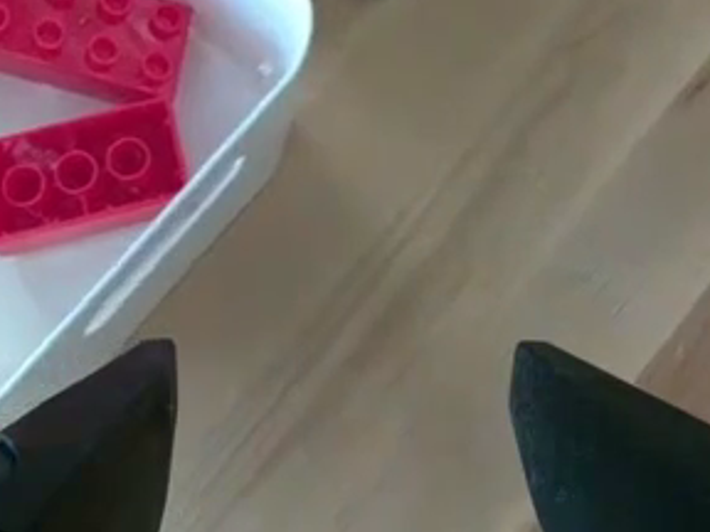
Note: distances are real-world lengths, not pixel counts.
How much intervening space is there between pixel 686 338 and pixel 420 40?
0.125 meters

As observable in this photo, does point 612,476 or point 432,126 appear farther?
point 432,126

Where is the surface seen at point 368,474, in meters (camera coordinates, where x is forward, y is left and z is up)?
(0.241, -0.003, -0.062)

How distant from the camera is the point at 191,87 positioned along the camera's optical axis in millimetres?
256

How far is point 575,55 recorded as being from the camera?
26.6 cm

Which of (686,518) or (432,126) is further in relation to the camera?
(432,126)

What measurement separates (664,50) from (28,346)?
225mm

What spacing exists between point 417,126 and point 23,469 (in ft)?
0.687

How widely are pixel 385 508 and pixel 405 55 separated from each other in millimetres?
144

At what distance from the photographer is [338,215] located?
25.5cm

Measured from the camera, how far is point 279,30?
20.3 cm

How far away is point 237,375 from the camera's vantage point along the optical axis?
24.5 centimetres

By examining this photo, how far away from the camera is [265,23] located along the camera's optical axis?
0.681 feet

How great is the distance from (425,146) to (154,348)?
174 mm

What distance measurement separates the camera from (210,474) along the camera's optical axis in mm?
240

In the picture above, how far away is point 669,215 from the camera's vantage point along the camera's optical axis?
258 millimetres

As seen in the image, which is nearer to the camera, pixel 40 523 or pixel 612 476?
pixel 40 523

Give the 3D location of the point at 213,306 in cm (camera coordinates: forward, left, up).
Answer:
(24.8, 4.5, -1.3)

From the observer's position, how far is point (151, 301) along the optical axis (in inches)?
9.38

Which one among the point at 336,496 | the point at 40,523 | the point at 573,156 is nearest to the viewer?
the point at 40,523

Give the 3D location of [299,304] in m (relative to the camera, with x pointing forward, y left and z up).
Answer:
(0.250, 0.018, -0.012)

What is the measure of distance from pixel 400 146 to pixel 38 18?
0.387 feet

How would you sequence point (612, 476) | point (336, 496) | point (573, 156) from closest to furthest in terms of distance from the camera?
point (612, 476) < point (336, 496) < point (573, 156)
